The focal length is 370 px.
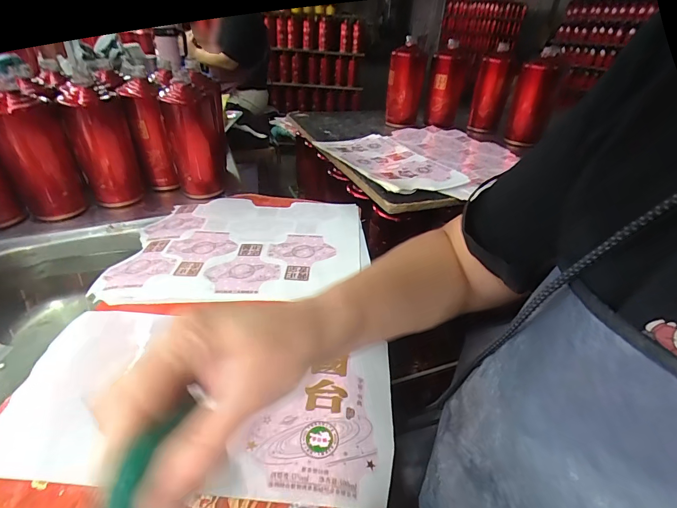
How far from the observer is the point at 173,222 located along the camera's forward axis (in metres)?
0.539

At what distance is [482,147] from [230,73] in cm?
82.8

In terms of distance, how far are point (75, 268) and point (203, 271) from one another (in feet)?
0.760

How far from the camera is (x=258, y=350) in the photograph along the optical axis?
0.188 meters

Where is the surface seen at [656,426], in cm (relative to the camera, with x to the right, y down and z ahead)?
(11.9, 6.5, 13.9)

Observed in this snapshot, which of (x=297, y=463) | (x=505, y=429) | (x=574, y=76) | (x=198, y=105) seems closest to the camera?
(x=505, y=429)

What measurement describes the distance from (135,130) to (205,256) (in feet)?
0.836

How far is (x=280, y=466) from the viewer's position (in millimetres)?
261

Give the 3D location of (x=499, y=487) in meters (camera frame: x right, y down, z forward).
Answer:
(0.085, 0.124, 0.196)

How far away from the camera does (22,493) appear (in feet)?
0.796

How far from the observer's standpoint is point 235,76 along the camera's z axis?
3.978 ft

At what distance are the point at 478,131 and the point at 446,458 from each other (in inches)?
31.11

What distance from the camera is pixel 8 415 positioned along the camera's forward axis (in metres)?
0.288

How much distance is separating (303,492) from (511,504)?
0.428 feet

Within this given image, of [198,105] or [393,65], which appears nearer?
[198,105]

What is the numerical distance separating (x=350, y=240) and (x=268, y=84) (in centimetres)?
130.4

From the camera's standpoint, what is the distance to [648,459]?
0.458ft

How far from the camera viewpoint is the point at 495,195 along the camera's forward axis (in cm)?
30.0

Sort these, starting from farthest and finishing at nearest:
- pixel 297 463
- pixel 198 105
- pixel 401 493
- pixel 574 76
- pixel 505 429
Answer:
1. pixel 574 76
2. pixel 198 105
3. pixel 401 493
4. pixel 297 463
5. pixel 505 429

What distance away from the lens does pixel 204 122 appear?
1.908 feet

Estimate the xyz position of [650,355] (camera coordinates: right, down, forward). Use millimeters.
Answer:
(120, 39, 143)

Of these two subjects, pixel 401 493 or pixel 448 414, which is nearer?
pixel 448 414

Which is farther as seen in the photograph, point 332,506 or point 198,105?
point 198,105
